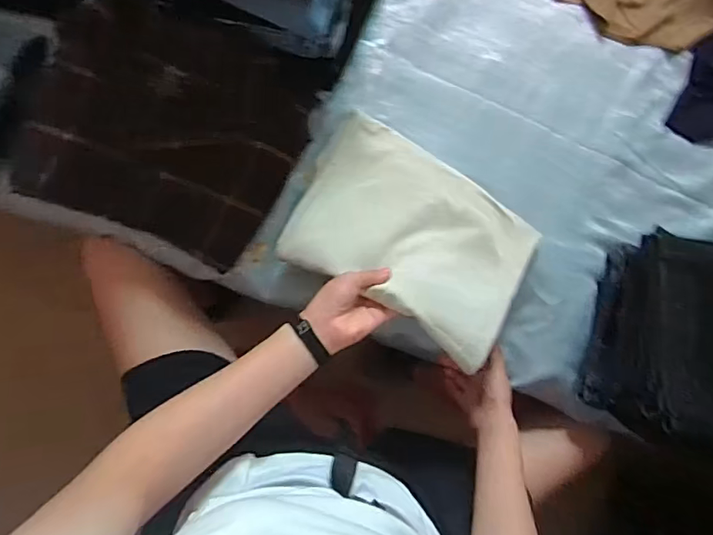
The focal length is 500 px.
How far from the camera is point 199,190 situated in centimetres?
60.8

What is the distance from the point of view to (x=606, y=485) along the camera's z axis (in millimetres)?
899

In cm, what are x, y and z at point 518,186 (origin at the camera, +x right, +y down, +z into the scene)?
(23.9, -12.0, 71.2)

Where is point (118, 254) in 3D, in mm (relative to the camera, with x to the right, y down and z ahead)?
(-284, -18, 619)

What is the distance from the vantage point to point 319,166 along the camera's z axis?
62.6cm

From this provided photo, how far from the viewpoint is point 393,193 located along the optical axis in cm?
59.4

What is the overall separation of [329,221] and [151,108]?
24.5 centimetres

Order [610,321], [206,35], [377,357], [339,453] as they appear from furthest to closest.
1. [377,357]
2. [610,321]
3. [206,35]
4. [339,453]

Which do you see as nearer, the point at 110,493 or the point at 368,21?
the point at 110,493

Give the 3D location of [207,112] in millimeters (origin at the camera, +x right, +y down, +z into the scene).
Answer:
(-174, -183, 586)

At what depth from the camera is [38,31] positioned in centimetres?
57.0

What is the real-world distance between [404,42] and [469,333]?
0.415 meters

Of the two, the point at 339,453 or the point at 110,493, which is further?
the point at 339,453

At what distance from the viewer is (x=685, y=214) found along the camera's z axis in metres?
0.711

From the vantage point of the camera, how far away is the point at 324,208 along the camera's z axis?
58.0cm

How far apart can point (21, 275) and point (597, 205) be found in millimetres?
1133

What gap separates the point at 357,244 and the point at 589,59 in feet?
1.537

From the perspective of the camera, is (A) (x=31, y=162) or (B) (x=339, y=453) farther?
(A) (x=31, y=162)

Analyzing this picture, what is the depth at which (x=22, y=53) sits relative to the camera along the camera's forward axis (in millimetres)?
570

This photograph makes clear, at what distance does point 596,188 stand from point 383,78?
34.8 centimetres

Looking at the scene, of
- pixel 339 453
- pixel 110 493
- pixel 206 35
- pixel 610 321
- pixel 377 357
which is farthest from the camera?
pixel 377 357

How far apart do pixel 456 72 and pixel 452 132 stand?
3.39 inches

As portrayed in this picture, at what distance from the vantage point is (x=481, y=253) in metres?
0.610
